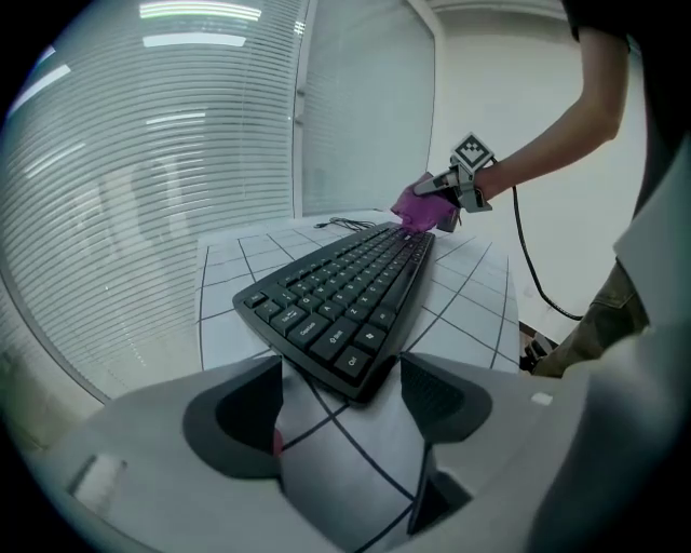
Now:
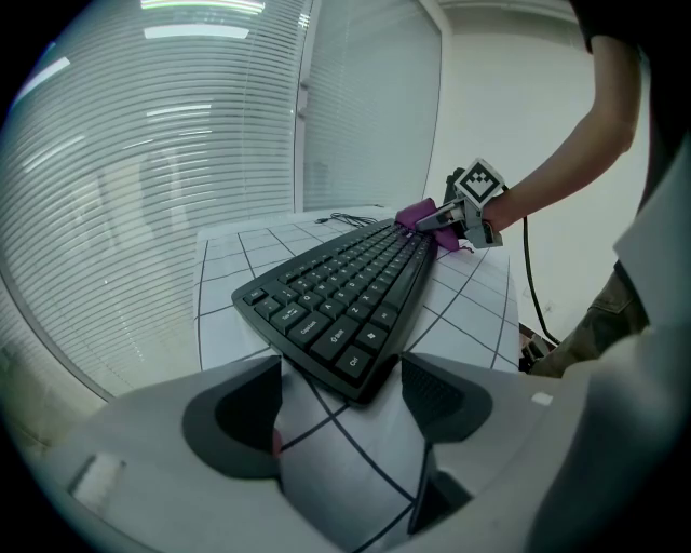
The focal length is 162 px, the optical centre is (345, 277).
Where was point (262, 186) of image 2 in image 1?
[262, 192]
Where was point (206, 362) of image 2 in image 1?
[208, 363]
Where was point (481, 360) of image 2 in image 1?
[480, 359]
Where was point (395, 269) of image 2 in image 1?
[394, 271]
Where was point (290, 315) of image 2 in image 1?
[290, 318]
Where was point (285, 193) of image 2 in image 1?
[284, 199]
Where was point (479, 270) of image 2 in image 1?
[478, 270]
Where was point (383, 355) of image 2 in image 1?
[382, 356]
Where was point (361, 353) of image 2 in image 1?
[359, 353]
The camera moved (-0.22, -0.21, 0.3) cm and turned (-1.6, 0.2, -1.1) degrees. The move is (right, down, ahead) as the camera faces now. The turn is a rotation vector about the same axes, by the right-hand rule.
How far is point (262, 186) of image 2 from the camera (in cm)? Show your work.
Same point in image 1: (262, 192)
Lens distortion: too large to triangulate
Estimated depth ~ 43.3 cm
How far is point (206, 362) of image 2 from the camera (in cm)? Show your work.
Same point in image 1: (208, 363)
Lens distortion: too large to triangulate
Estimated depth ~ 9.6 cm
